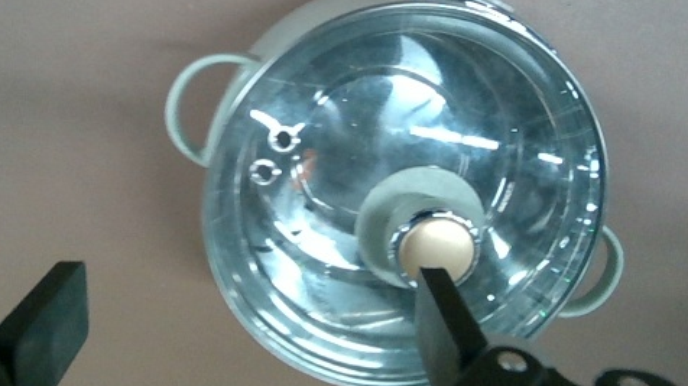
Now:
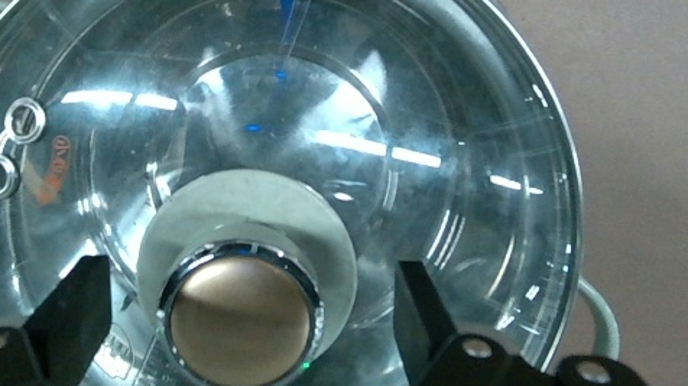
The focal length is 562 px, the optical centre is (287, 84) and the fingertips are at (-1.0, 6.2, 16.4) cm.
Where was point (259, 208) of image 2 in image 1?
[432, 189]
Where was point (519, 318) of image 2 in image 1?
[555, 261]
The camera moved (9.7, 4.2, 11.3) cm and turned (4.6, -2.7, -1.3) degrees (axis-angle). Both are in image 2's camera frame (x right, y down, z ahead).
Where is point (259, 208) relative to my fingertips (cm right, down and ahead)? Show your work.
In image 1: (432, 189)
Lens distortion: small
Corrected for the turn = (432, 189) rotated by (-4.6, 2.7, 1.3) degrees = (461, 242)
Parallax in x = 461 - 259 = 202 px
Pixels from centre = 461 - 287 = 174 px
Depth = (focal length × move right - pixels from centre × move ahead) / parallax = (562 × 9.7 - 174 × 11.3) / 202 = (5451.4 - 1966.2) / 202 = 3485.2 / 202 = 17.3 cm
Right of the camera = (x - centre x) × depth / focal length = (259 - 287) × 17.3 / 562 = -0.9 cm
Down from the camera = (y - centre y) × depth / focal length = (208 - 84) × 17.3 / 562 = 3.8 cm
From the fingertips = (right, down, depth) - fingertips = (-0.9, 3.8, 17.3) - (-1.0, 6.2, 16.4) = (0.1, -2.4, 0.9) cm
Between the fingers? no
